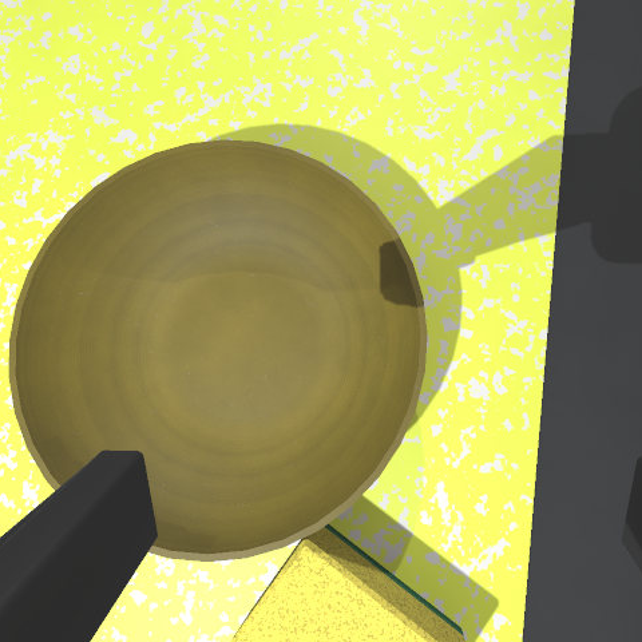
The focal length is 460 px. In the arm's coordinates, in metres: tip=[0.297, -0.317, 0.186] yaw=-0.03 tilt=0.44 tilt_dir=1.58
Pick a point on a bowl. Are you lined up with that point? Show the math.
Bowl: at (222, 343)
Going straight down, the gripper lands at: (392, 440)
Error right in the image ≈ -0.086 m
Error up in the image ≈ 0.042 m
Image right, in the arm's axes = (cos(yaw), sin(yaw)) = (cos(-0.03), sin(-0.03)) = (1.000, -0.030)
Image up, in the arm's axes = (-sin(yaw), cos(yaw)) = (0.030, 1.000)
Move = error right × image right + error up × image up = -0.086 × (1.000, -0.030) + 0.042 × (0.030, 1.000) = (-0.085, 0.045) m
Target = tip + move = (0.297, -0.317) + (-0.085, 0.045) = (0.212, -0.272) m
Distance to move = √((-0.085)² + 0.045²) = 0.096 m
Lined up (within 0.02 m)? 0.096 ≥ 0.02, so no
